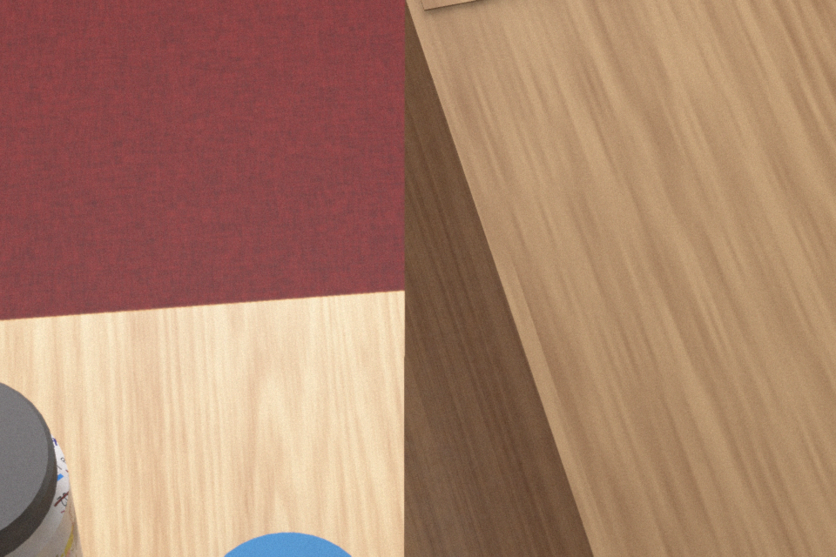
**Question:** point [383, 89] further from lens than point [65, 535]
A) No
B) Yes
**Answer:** B

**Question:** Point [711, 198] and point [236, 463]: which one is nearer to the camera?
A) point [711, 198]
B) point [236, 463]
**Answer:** A

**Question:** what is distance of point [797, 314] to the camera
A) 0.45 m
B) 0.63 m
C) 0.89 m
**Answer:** B

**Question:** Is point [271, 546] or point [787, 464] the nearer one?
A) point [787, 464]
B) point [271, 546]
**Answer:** A

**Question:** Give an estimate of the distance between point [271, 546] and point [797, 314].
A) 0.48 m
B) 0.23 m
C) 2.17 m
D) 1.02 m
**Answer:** A

